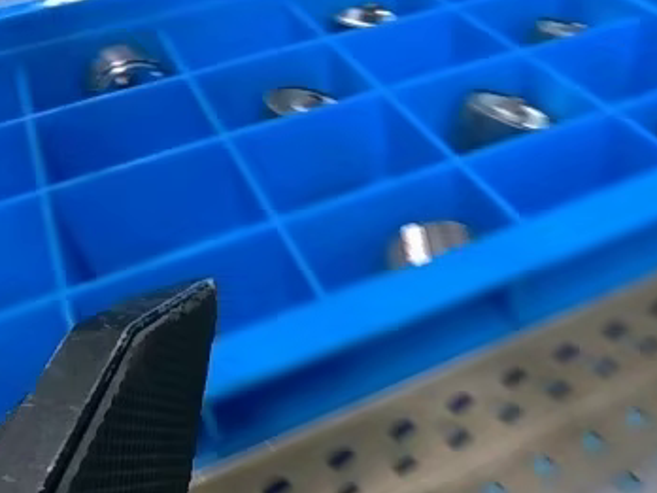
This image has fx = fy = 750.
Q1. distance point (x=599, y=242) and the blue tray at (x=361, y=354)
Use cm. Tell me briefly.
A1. Straight-line distance, point (x=599, y=242) to the blue tray at (x=361, y=354): 5.7cm.

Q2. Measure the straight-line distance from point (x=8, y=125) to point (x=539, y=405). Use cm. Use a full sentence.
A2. Measured in 3D, the distance from point (x=8, y=125) to point (x=539, y=405) is 19.3cm.

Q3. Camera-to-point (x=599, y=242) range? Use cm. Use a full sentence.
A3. The camera is separated from point (x=599, y=242) by 15.8cm.

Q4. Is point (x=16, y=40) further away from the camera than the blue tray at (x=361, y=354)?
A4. Yes

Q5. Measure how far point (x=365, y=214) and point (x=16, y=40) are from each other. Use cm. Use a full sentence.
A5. As the crow flies, point (x=365, y=214) to point (x=16, y=40) is 17.4cm.

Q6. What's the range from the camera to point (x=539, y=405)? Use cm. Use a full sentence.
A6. Point (x=539, y=405) sits 18.4cm from the camera.

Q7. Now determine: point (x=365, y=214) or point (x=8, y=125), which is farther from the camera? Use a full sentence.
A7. Checking point (x=365, y=214) against point (x=8, y=125), the farther from the camera turns out to be point (x=8, y=125).

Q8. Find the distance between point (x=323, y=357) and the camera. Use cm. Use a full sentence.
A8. The camera sees point (x=323, y=357) at a depth of 14.2cm.

